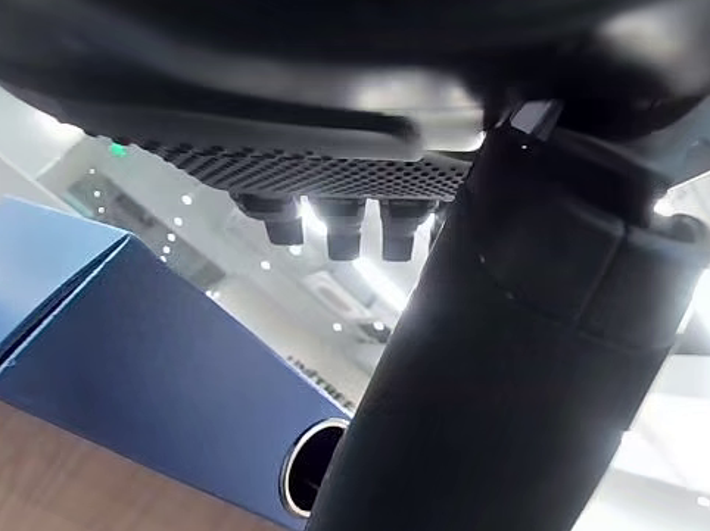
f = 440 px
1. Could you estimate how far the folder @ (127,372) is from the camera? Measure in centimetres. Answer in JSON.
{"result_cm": 16.2}
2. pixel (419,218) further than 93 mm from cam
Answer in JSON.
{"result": true}
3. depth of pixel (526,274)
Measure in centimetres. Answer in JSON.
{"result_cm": 5.1}
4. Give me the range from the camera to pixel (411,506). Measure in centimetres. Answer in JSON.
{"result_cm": 5.4}
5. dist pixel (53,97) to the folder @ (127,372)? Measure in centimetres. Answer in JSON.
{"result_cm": 13.0}
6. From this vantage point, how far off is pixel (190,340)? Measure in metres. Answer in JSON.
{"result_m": 0.177}
